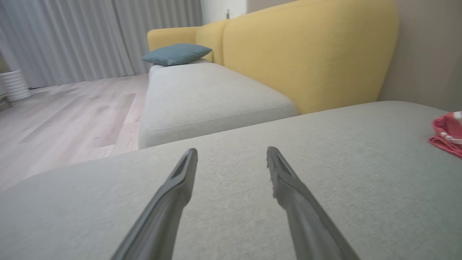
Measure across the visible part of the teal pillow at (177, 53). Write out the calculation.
Actual size ≈ 63.8 cm
Endpoints: (141, 58), (211, 50)
Apparent size = sqrt((211 - 141)^2 + (58 - 50)^2) = 70 px
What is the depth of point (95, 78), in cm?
298.8
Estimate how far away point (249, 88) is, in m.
0.72
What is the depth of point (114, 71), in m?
3.04
